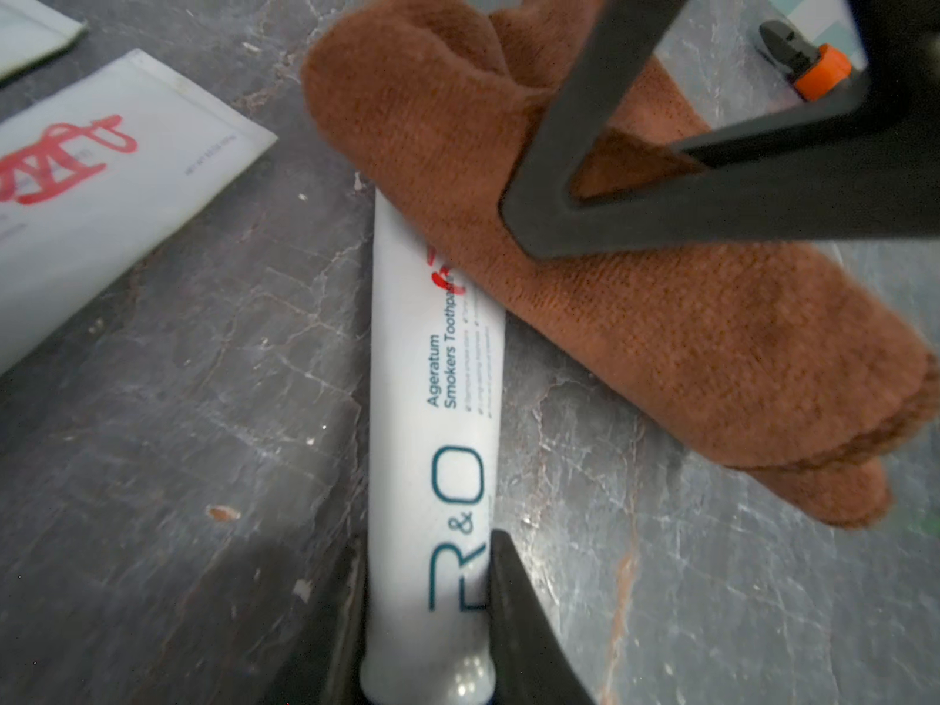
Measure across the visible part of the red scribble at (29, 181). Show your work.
True size ≈ 1.5 cm
Edges: (13, 152), (41, 202)
Size in pixels = √((41 - 13)² + (202 - 152)²) = 57 px
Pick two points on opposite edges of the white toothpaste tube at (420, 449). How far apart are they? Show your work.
True size ≈ 3.0 cm
Edges: (369, 448), (497, 451)
Size in pixels = √((497 - 369)² + (451 - 448)²) = 128 px
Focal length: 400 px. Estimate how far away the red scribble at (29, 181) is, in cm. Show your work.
Depth = focal length · true size / size in pixels = 400 · 1.5 / 57 = 10.5 cm
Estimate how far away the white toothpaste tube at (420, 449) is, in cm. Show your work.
Depth = focal length · true size / size in pixels = 400 · 3.0 / 128 = 9.4 cm
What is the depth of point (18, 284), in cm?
9.3
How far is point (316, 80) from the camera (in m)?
0.085
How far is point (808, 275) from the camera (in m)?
0.077
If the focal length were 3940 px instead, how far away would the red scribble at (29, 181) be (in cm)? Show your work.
Depth = focal length · true size / size in pixels = 3940 · 1.5 / 57 = 103.7 cm
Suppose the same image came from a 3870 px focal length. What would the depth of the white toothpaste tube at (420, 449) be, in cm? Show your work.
Depth = focal length · true size / size in pixels = 3870 · 3.0 / 128 = 90.7 cm
